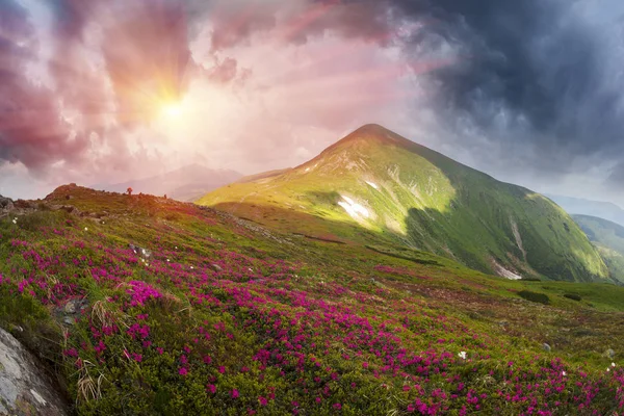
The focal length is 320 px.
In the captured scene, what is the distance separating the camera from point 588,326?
34.3 m

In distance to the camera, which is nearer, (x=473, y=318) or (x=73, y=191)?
(x=473, y=318)

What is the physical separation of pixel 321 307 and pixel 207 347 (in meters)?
11.1

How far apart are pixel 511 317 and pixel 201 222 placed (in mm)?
48857

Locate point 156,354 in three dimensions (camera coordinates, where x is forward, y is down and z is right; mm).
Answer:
(11352, 5205, -5538)

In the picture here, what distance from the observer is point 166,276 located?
65.6ft

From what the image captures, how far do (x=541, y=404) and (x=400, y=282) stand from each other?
4843cm

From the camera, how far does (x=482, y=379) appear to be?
48.5 ft

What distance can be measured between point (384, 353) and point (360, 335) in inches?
77.5

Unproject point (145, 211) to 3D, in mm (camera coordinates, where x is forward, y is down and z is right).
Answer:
(52156, 596, -27318)

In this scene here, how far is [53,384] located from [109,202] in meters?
59.1

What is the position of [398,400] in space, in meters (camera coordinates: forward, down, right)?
(12.42, 7.52, 3.38)

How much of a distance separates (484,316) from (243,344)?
32.1 m

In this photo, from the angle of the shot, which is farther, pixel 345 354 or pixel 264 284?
pixel 264 284

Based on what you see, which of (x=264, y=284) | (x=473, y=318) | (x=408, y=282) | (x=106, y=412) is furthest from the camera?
(x=408, y=282)

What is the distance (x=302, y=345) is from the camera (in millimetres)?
15367

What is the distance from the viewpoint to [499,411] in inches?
504

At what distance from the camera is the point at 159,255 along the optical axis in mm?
27672

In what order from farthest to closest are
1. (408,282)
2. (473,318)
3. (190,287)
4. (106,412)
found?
(408,282), (473,318), (190,287), (106,412)

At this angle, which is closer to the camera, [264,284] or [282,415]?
[282,415]

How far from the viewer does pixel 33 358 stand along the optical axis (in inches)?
382

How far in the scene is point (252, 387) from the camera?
38.4 feet

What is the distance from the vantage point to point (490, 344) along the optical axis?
71.6 feet
